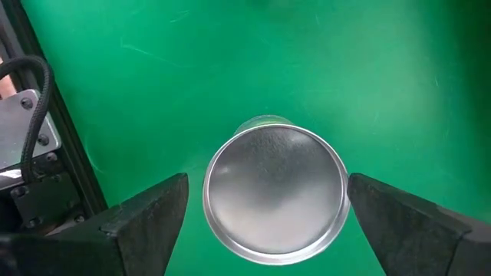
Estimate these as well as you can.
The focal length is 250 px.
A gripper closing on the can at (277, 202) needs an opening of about 72 millimeters.
